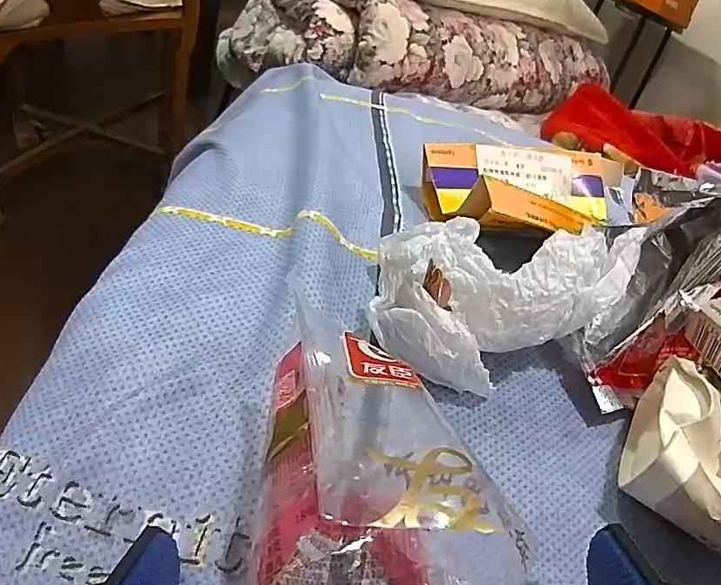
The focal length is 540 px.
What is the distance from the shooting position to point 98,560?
10.3 cm

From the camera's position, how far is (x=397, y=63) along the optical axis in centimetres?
82.7

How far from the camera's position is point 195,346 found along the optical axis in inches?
6.23

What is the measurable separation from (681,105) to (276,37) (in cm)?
118.3

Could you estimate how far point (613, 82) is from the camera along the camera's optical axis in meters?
1.337

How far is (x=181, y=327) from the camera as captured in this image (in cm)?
16.3

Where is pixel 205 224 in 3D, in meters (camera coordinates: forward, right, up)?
(0.205, -0.060, 0.028)

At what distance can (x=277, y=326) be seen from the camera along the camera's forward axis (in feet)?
0.560

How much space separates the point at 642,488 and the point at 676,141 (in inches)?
39.33

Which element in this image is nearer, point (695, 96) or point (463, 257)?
point (463, 257)

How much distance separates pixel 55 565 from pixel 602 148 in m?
0.871

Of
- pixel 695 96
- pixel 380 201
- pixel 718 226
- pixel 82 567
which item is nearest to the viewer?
pixel 82 567

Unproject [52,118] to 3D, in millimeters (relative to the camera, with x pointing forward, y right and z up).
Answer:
(1074, -716, 439)

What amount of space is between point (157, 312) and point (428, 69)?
0.816 meters

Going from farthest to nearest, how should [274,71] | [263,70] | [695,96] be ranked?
[695,96] > [263,70] > [274,71]

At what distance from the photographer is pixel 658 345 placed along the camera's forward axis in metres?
0.158

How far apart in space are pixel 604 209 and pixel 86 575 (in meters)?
0.270

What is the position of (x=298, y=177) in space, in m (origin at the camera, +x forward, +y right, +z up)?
(0.242, -0.028, 0.053)

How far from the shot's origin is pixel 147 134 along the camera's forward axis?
117.6 centimetres

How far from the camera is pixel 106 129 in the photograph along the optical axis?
113.2cm

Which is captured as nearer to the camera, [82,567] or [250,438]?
[82,567]

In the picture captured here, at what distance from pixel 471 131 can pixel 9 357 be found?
0.754 metres

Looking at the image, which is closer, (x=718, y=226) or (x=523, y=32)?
(x=718, y=226)
